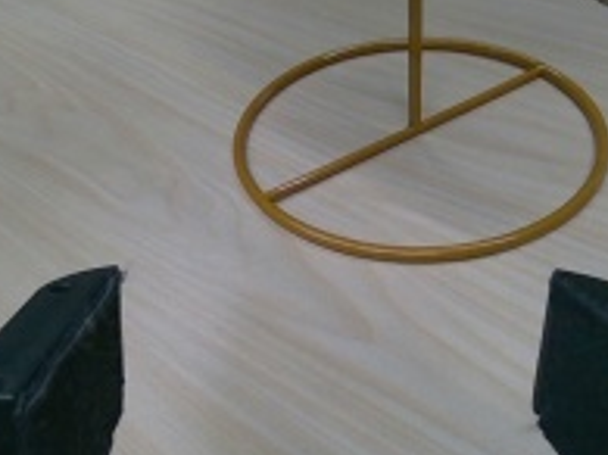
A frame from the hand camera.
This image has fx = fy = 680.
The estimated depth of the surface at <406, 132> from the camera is 30 cm.
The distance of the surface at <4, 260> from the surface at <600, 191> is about 24 cm.
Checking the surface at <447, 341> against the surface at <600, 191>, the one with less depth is the surface at <447, 341>.
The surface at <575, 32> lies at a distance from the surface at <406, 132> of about 12 cm.
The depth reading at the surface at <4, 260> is 27 cm.
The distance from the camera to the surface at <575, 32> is 35 cm.
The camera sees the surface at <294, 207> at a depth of 28 cm.
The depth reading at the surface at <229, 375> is 22 cm.
